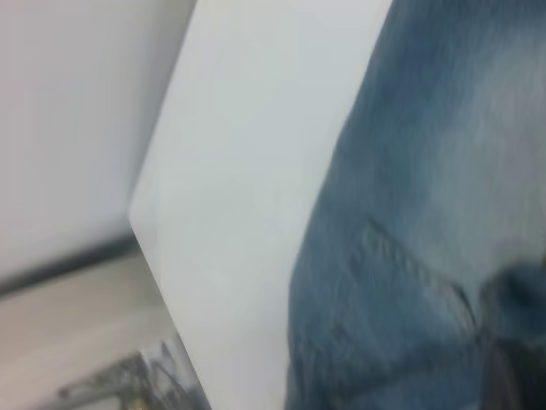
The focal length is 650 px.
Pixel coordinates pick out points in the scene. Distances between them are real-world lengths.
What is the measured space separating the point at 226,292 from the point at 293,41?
0.338 meters

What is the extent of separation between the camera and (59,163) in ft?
2.175

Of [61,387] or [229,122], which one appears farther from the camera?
[61,387]

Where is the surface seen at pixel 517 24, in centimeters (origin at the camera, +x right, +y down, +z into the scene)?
(8.7, -6.4, 23.2)

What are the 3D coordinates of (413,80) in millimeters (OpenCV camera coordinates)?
(63, -56, 291)

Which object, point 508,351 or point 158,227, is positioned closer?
point 508,351

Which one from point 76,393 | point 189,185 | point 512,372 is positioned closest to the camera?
point 512,372

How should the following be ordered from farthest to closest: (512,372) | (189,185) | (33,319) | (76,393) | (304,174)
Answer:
(76,393), (33,319), (189,185), (304,174), (512,372)

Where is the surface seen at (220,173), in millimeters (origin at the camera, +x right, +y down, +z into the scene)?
(-43, -26, 543)

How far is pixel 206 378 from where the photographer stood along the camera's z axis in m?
0.872

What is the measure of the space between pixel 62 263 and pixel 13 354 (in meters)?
0.146

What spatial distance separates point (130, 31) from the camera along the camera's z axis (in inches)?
19.67

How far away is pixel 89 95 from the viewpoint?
563 mm

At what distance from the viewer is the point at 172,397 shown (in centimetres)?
190.7

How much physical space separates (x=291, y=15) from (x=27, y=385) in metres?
0.738

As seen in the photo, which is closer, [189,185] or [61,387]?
[189,185]

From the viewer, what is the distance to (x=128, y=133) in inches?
26.31

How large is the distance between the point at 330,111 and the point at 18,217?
1.653ft

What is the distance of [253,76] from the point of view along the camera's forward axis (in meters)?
0.426

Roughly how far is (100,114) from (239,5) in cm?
24.1

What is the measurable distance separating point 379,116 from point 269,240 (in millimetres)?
204

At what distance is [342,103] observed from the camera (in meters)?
0.344

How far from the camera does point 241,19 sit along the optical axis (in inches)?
16.27
